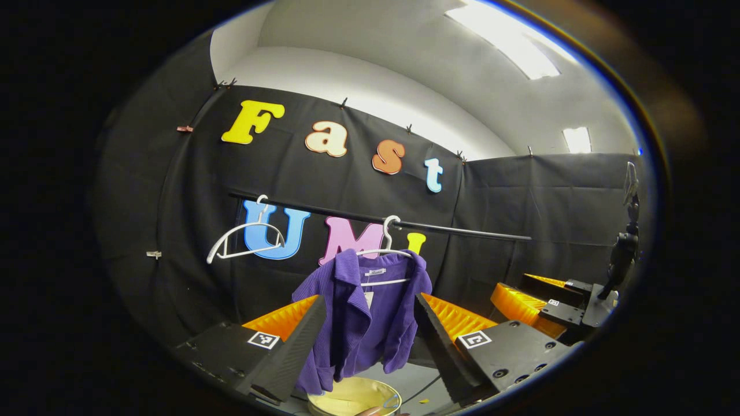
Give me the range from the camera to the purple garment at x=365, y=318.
29.2 cm.
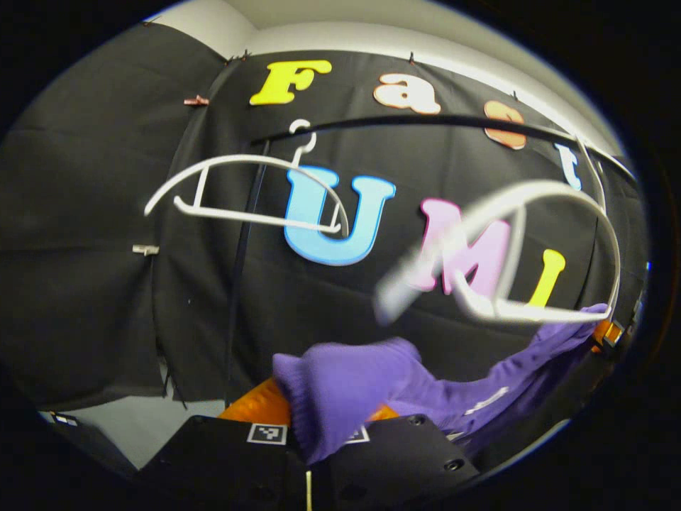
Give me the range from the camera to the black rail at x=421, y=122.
19.4 cm.
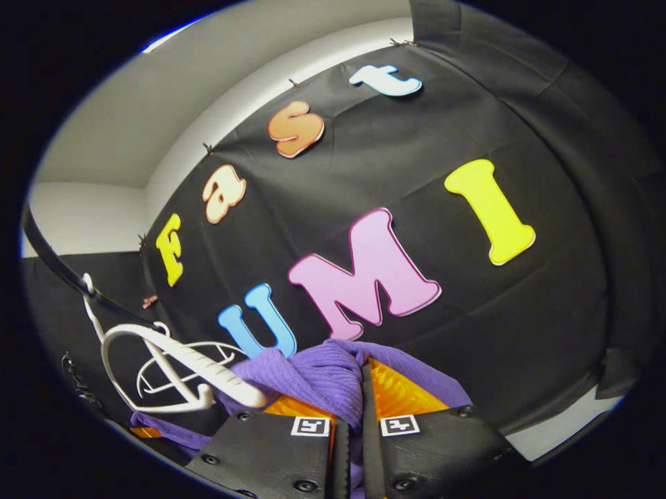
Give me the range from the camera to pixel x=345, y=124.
58.8 cm.
